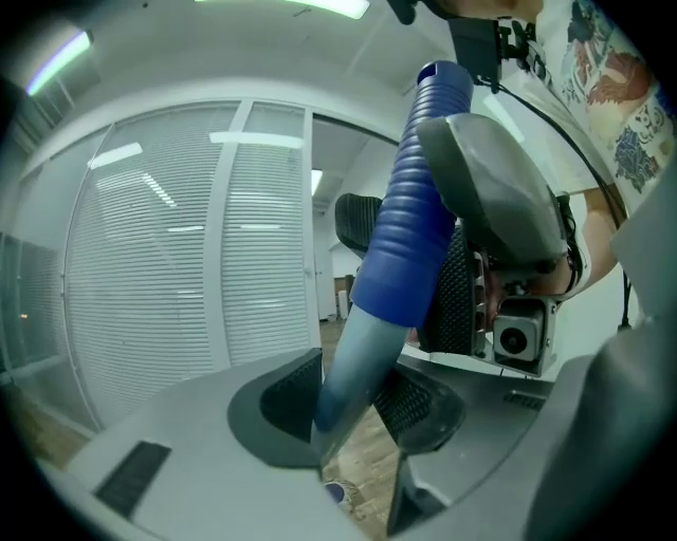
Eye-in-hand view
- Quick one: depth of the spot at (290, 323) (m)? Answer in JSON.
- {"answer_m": 0.753}
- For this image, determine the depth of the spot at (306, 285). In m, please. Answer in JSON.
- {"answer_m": 0.803}
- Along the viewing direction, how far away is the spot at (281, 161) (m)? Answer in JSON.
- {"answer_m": 0.805}
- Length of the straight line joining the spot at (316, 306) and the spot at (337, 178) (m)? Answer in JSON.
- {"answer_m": 3.520}
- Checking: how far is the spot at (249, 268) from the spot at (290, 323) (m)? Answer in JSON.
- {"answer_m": 0.336}
